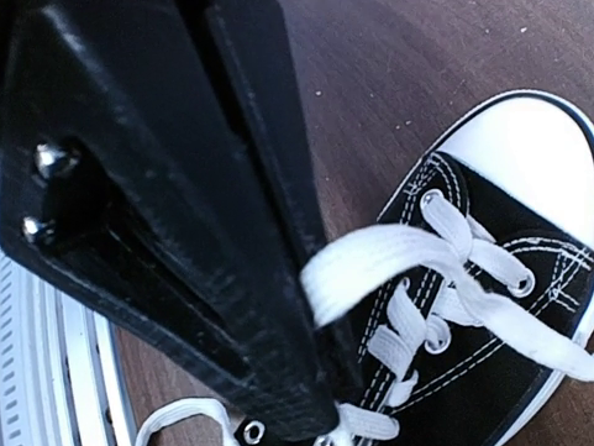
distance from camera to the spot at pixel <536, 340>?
~9.4 cm
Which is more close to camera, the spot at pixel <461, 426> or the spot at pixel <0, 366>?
The spot at pixel <461, 426>
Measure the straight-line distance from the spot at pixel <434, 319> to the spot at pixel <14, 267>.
~31.8 cm
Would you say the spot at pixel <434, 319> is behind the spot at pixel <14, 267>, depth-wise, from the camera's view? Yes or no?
No
